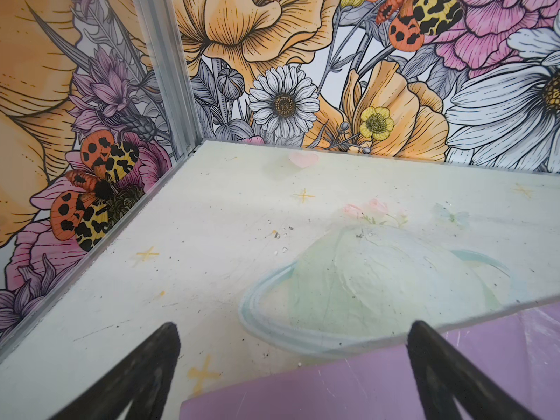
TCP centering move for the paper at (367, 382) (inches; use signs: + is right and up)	[+2.1, -3.9]
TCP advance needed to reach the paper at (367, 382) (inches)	1.5
